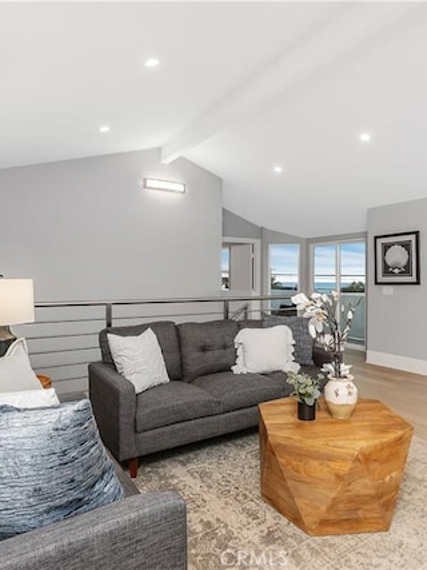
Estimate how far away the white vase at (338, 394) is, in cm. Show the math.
Edge pixels: (340, 377), (340, 419)
True span ≈ 22.3 cm
Span in pixels = 419 − 377 = 42 px
Focal length ≈ 420 px
Depth = focal length × true span ÷ span in pixels = 420 × 22.3 ÷ 42 = 223.0 cm
